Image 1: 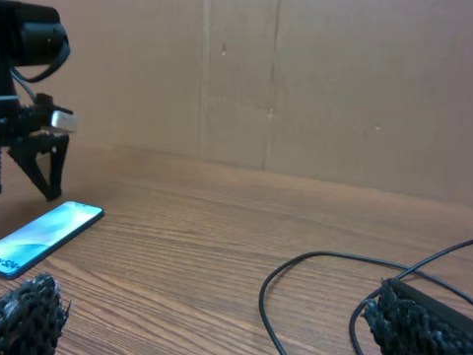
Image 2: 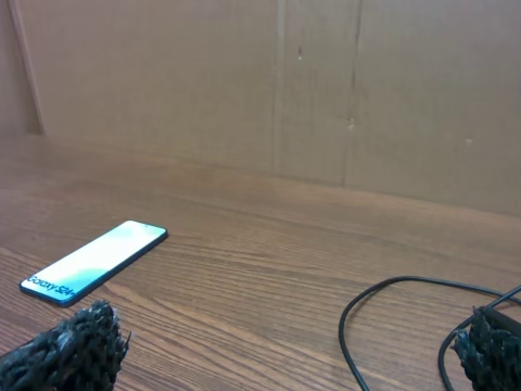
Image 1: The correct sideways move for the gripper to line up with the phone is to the left.
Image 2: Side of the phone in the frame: left.
